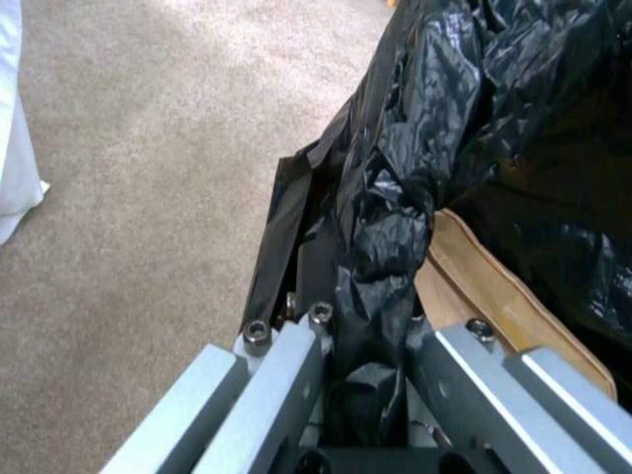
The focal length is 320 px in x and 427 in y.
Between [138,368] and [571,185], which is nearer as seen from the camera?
[571,185]

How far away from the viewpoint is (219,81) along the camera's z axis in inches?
27.18

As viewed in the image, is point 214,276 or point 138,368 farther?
point 214,276

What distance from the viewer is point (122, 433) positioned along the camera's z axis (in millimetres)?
333

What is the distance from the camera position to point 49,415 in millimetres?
323

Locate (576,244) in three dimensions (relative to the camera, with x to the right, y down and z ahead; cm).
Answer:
(15.6, 0.4, 19.2)

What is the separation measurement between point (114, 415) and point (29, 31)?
58.3 centimetres

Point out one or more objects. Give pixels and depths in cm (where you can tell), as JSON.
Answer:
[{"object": "bunched bag", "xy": [378, 264]}, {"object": "brown paper box", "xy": [500, 303], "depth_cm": 19.1}]

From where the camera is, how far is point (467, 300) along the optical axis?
0.195 m

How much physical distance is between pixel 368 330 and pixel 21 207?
490mm

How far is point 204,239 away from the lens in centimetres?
48.3

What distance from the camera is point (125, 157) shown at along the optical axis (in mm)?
512

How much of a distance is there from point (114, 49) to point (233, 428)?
0.761 metres

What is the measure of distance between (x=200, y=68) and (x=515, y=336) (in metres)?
0.702

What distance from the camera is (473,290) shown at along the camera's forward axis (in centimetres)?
19.6

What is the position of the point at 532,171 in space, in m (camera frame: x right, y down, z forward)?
(0.122, -0.027, 0.181)

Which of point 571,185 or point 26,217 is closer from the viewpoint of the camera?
point 571,185

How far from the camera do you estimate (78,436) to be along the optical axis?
32.1 cm
